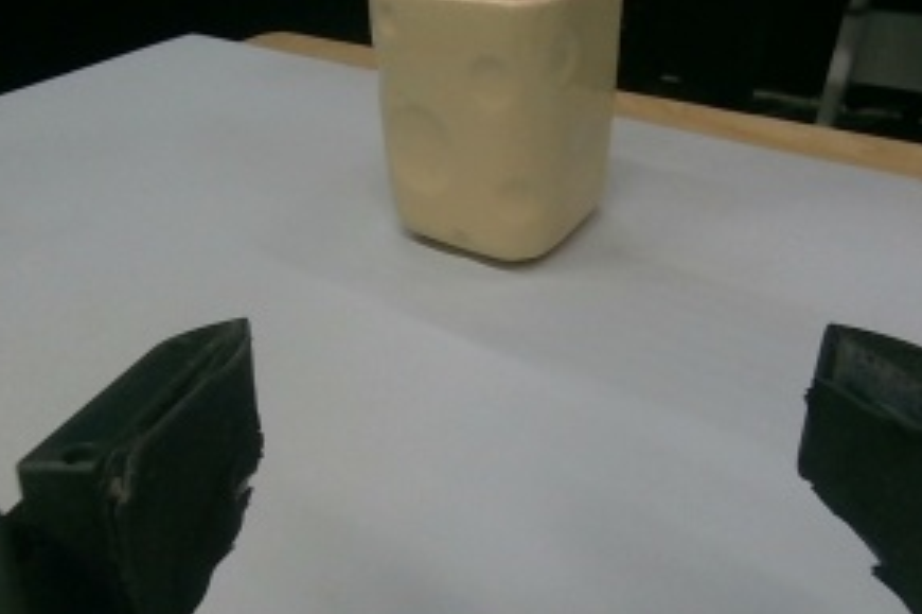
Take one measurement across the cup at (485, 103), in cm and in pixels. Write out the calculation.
Physical size ≈ 9.8 cm
Edges: (383, 103), (615, 103)
Apparent size = 615 - 383 = 232 px
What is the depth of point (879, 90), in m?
1.488
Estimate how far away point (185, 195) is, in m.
0.373
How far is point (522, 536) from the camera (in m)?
0.194
